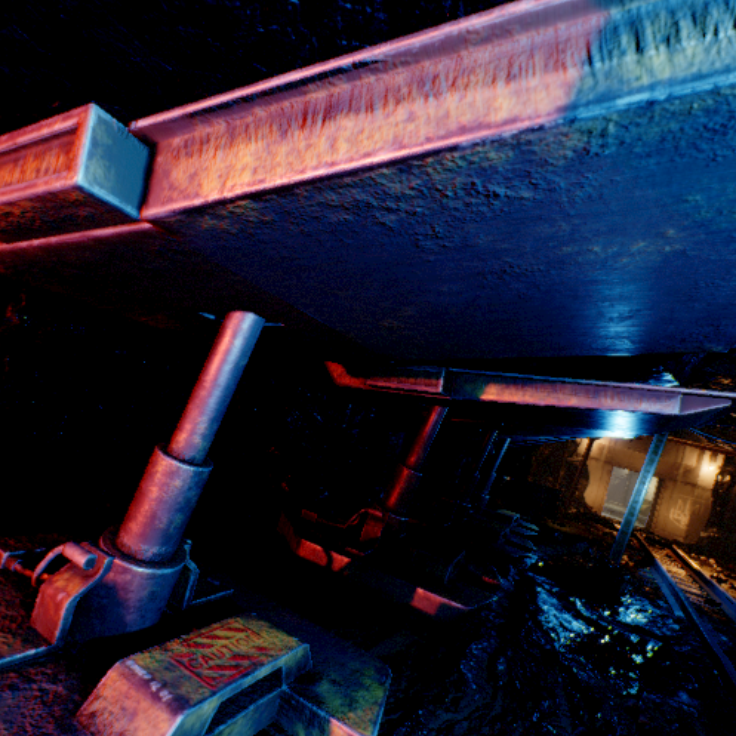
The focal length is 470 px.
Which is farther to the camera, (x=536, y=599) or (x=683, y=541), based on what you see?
(x=683, y=541)

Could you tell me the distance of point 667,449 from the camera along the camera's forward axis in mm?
19425

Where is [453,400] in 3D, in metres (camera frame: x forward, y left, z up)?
(3.91, -0.70, -0.27)

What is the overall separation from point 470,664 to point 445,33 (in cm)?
330

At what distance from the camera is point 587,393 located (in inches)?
134

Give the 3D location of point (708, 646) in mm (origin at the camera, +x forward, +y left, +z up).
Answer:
(4661, -3379, -2772)

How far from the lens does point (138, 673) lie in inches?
60.5

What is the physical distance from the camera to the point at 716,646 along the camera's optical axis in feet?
15.1

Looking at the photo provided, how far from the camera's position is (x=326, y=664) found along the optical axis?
219 cm

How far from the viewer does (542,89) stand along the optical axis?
0.82m

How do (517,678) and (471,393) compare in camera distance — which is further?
(471,393)

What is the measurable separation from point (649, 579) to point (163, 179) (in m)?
10.1

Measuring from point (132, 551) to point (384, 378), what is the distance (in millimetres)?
2415

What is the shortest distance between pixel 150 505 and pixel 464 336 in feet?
5.03

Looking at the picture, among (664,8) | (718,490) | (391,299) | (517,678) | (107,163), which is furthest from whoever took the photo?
(718,490)

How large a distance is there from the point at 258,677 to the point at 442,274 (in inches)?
64.0

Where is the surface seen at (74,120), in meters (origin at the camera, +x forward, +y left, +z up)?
(1.17, 0.72, 0.60)

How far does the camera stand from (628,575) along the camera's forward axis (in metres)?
8.30

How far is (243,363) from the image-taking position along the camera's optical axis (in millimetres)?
2081

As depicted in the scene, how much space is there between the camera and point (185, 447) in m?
2.02

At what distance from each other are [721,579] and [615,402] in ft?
34.2

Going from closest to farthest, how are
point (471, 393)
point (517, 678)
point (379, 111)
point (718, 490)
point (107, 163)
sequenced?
point (379, 111) < point (107, 163) < point (517, 678) < point (471, 393) < point (718, 490)

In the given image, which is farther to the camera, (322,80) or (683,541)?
(683,541)
